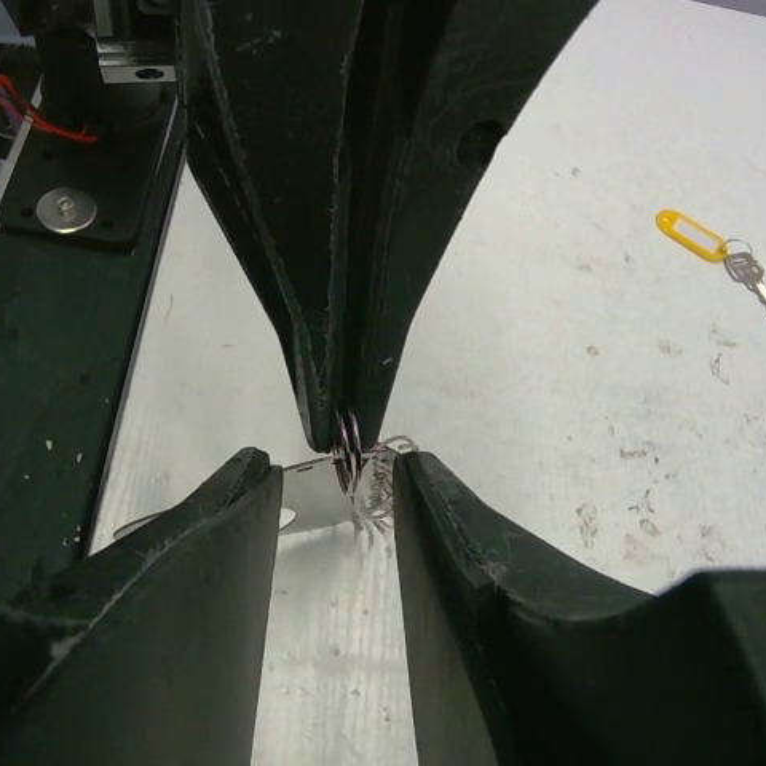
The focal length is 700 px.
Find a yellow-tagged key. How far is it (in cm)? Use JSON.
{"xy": [679, 227], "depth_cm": 44.4}
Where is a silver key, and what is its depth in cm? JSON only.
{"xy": [744, 270], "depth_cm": 43.5}
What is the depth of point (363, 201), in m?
0.116
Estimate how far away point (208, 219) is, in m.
0.382
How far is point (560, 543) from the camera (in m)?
0.328
